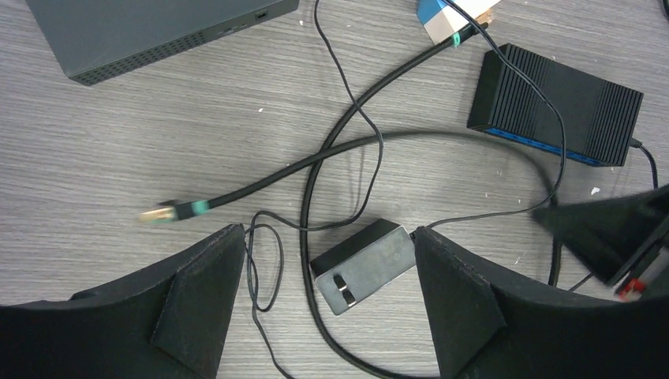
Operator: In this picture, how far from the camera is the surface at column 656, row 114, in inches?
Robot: 12.9
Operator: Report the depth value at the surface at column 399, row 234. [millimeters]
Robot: 242
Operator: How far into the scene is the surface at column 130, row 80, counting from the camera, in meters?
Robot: 0.236
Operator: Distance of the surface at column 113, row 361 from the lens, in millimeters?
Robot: 62
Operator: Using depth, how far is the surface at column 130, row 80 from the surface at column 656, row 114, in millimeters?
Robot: 463
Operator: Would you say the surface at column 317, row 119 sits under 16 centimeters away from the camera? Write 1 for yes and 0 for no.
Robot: 0
